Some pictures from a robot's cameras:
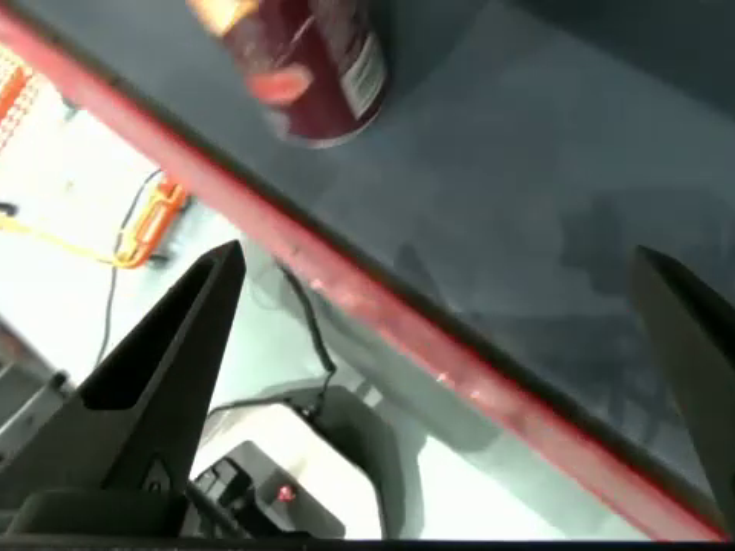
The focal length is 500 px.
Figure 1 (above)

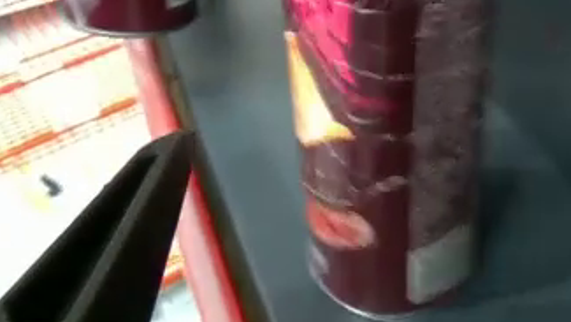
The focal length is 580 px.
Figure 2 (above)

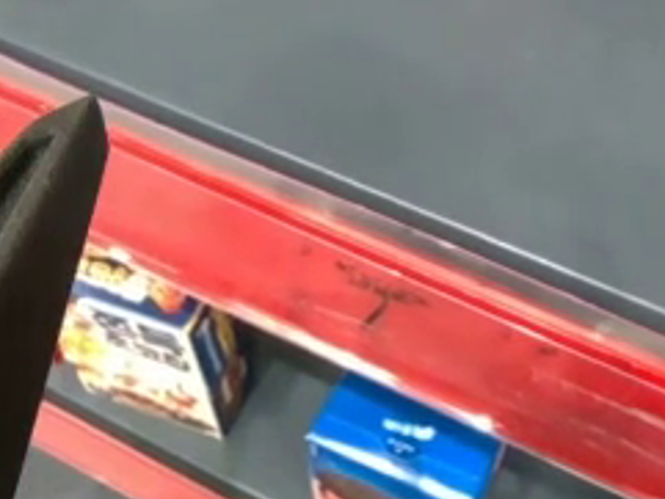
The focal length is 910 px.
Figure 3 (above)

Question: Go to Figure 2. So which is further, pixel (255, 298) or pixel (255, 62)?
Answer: Of pixel (255, 298) and pixel (255, 62), the one sitting further away is pixel (255, 62).

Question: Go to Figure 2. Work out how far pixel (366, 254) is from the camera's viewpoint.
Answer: Pixel (366, 254) lies at roughly 18.7 centimetres from the camera.

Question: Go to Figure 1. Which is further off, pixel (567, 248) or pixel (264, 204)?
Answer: In terms of distance to the camera, between pixel (567, 248) and pixel (264, 204) the larger belongs to pixel (264, 204).

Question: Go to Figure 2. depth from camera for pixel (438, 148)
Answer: Measured from the camera, pixel (438, 148) is 15.9 centimetres away.

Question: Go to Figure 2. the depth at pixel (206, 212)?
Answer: Measured from the camera, pixel (206, 212) is 27.9 centimetres away.

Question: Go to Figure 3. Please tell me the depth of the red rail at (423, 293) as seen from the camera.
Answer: The red rail at (423, 293) appears at a camera distance of 26.8 centimetres.

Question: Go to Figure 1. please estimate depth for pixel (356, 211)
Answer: The distance between the lens and pixel (356, 211) is 25.8 centimetres.

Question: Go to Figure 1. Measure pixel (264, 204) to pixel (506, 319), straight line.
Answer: Measured point to point, pixel (264, 204) and pixel (506, 319) are 13.8 centimetres apart.

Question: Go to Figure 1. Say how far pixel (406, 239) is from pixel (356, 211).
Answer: distance from pixel (406, 239) to pixel (356, 211) is roughly 3.0 centimetres

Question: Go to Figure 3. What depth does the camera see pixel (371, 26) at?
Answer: In camera coordinates, pixel (371, 26) has a depth of 28.7 centimetres.

